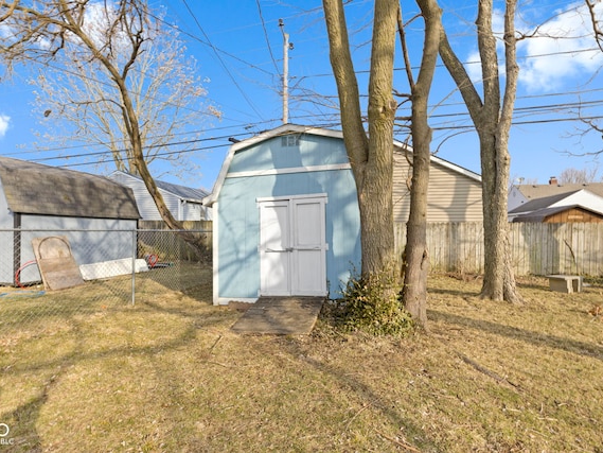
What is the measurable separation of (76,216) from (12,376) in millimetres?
8547

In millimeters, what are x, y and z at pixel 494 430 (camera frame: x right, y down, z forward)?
(1489, 1571, 2503)

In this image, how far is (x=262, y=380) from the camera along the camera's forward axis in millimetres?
3484

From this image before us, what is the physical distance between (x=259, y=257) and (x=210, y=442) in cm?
435

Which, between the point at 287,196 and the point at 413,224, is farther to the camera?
the point at 287,196

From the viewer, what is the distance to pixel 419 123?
502 cm

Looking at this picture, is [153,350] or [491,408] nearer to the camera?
[491,408]

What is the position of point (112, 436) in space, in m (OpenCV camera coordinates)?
(-1.47, 1.64, 2.56)

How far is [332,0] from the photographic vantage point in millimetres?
4938

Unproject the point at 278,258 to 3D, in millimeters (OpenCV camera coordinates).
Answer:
(-468, 643, 6582)

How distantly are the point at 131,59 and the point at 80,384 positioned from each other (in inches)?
409

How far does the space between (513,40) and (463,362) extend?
686 cm

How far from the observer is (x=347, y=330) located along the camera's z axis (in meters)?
4.72

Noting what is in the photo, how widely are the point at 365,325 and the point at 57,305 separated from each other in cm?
664

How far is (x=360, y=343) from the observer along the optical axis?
4.36m

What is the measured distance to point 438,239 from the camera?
1154 cm

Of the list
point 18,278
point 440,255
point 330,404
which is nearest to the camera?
point 330,404

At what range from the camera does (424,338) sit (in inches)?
175

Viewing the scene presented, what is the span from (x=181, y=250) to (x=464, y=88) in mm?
13687

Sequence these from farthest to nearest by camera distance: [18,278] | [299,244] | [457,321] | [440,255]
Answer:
[440,255]
[18,278]
[299,244]
[457,321]

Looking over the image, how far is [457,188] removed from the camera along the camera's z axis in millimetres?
12396

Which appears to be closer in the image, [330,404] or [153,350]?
[330,404]

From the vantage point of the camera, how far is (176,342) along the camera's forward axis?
15.5 ft
